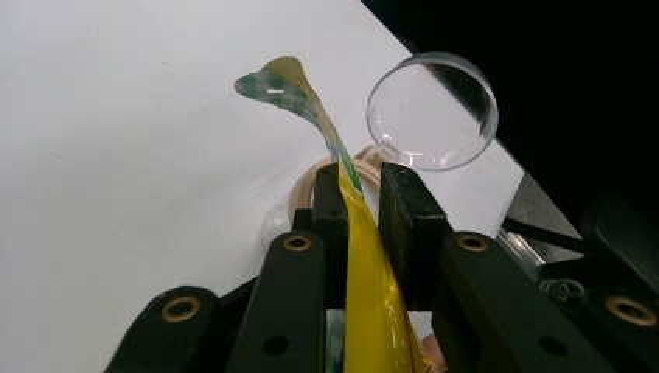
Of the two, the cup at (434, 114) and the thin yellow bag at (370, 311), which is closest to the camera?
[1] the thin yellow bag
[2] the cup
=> 1
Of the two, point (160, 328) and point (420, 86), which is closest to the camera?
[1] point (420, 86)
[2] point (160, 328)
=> 2
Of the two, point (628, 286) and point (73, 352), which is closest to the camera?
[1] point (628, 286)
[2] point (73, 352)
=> 2
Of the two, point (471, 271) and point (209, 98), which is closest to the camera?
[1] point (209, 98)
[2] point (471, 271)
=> 2
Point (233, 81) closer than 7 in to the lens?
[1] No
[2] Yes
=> 1
